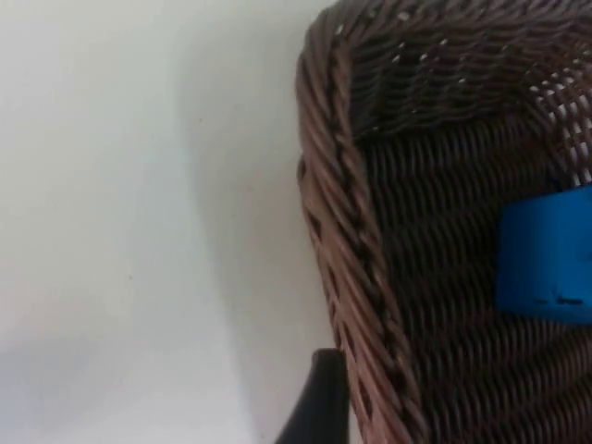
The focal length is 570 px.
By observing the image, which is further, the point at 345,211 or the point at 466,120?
the point at 466,120

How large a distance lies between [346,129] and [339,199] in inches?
0.92

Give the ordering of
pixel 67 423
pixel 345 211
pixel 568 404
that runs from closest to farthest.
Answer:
1. pixel 345 211
2. pixel 67 423
3. pixel 568 404

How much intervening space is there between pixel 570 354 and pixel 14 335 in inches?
9.85

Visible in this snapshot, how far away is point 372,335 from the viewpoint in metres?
0.17

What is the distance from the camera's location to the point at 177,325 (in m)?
0.22

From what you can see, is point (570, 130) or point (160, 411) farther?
point (570, 130)

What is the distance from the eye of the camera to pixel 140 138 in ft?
0.74

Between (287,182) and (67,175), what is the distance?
0.09 meters

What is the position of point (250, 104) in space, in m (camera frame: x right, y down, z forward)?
(-0.022, -0.056, 0.248)

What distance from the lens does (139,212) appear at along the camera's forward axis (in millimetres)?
222

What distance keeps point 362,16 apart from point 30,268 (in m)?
0.14

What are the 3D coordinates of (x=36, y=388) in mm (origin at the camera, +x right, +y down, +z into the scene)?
(-91, 54, 199)

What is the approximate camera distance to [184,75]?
0.24m

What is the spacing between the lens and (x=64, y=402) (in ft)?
0.66

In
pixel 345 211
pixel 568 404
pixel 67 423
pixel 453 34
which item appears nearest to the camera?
pixel 345 211

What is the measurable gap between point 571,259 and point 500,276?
37mm

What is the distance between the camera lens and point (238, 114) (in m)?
0.24

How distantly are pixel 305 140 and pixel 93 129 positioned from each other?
0.09 metres

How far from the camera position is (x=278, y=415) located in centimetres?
23.1

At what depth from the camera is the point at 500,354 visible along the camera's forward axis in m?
0.27

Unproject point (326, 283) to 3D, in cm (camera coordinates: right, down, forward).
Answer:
(1.1, 2.1, 22.9)

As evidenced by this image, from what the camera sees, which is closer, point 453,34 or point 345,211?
point 345,211
